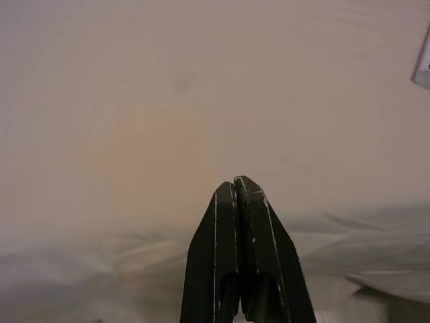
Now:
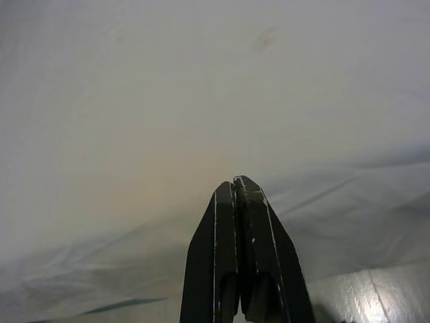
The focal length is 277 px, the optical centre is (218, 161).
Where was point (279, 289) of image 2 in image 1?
on the gripper
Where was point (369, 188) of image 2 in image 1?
hidden
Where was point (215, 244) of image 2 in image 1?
on the gripper
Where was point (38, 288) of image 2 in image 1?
out of view
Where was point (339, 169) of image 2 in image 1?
hidden
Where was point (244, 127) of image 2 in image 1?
[143, 156]
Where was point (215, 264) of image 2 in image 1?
on the gripper
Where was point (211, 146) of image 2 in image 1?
[106, 169]
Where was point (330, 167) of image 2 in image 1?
hidden
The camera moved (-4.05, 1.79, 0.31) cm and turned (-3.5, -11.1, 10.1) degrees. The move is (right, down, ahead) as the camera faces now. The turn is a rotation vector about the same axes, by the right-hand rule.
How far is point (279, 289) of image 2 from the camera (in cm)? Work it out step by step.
In image 1: it moves with the camera, so can't triangulate
Depth by eye ≈ 6.3 cm
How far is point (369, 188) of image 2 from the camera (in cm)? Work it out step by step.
In image 1: hidden, so can't triangulate
Depth by eye ≈ 20.4 cm
